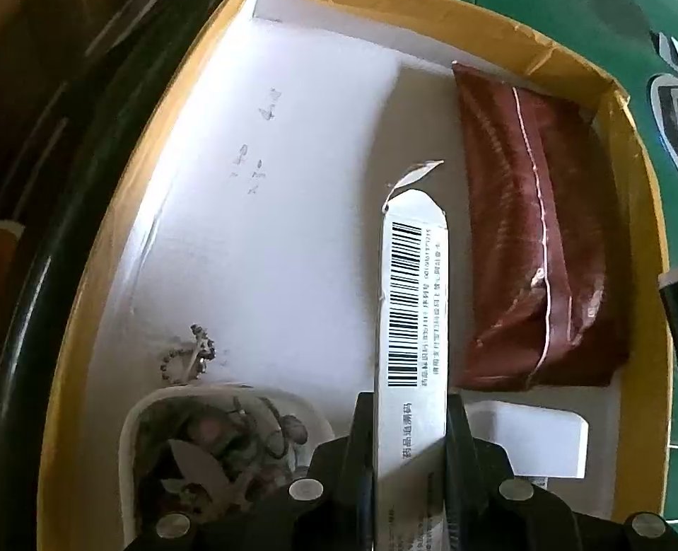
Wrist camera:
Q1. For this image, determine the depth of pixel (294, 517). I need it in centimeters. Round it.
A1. 7 centimeters from the camera.

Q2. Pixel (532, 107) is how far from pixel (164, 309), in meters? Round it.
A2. 0.20 meters

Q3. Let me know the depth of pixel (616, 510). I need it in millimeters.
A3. 149 millimeters from the camera.

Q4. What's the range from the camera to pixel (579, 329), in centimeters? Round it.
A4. Roughly 16 centimeters.

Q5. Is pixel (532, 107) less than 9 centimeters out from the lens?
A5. No.

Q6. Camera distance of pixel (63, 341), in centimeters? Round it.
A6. It's 11 centimeters away.

